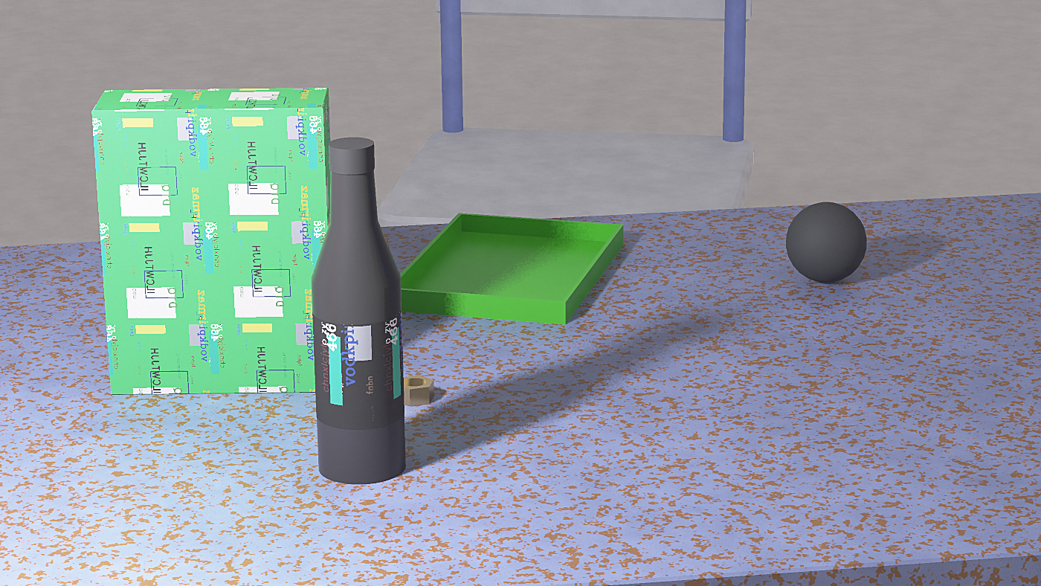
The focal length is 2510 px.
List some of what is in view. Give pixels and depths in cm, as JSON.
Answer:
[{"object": "tray", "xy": [509, 268], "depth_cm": 212.3}, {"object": "nut", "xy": [418, 390], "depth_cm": 183.2}]

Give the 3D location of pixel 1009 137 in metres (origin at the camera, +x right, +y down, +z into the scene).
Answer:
(0.980, -0.311, 5.039)

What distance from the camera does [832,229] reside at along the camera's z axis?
2.050 meters

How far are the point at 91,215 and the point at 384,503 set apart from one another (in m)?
3.034

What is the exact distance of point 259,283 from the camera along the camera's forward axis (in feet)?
6.017

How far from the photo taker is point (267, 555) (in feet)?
5.232

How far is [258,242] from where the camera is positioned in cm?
182.4

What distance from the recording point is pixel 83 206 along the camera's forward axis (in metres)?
4.664

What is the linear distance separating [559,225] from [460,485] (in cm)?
53.7

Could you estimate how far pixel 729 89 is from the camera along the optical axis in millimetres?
3316

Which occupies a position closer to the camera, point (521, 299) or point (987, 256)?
point (521, 299)

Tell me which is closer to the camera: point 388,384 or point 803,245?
point 388,384

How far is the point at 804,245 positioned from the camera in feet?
6.745

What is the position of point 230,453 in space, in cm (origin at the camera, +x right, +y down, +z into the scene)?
(-20.2, 11.2, 175.5)

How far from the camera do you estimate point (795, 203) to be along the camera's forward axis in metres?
4.634

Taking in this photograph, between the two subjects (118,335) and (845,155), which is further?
(845,155)

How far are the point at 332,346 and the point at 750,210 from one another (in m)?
0.702

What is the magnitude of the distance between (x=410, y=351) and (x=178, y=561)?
0.399m
